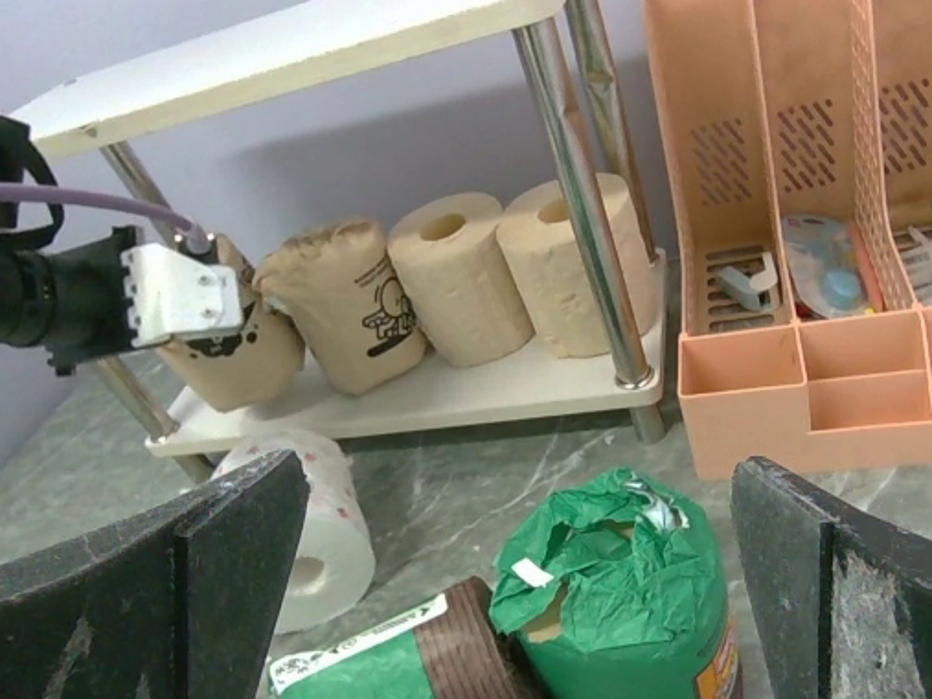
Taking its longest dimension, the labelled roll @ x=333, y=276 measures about 0.144 m.
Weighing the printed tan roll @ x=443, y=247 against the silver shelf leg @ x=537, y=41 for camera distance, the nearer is the silver shelf leg.
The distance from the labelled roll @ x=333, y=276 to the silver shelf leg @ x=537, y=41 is 0.262 m.
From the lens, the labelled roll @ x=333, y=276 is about 0.569 m away.
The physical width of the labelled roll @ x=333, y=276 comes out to 0.091 m.
